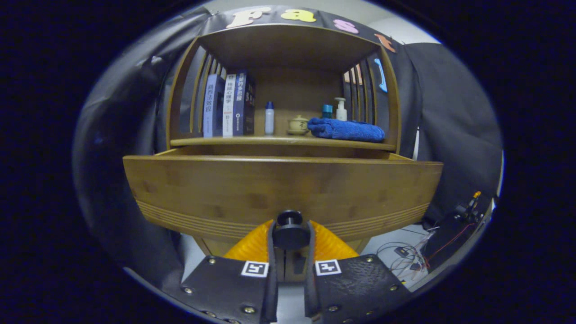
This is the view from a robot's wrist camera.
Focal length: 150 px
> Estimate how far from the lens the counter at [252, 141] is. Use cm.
26.6 cm
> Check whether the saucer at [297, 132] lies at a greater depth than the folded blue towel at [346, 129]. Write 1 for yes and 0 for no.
1
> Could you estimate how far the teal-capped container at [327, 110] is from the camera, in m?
0.521 m
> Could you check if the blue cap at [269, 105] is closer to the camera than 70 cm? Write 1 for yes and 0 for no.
1
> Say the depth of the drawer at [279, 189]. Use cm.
13.7 cm
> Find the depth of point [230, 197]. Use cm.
13.7 cm
